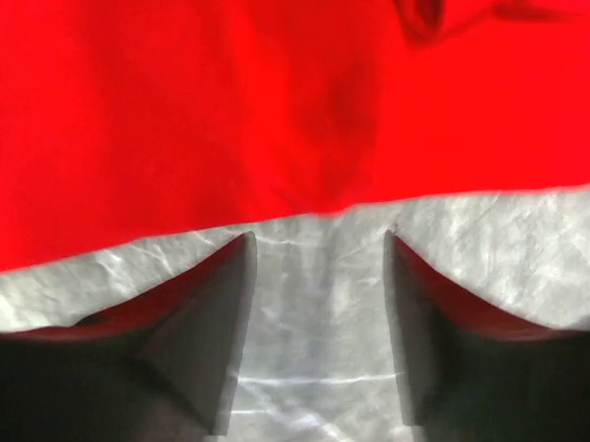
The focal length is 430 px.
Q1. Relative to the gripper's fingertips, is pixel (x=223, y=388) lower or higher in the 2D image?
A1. lower

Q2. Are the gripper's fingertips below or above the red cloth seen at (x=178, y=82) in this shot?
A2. below

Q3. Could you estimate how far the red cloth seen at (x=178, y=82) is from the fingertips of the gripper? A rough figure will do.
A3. around 77 mm

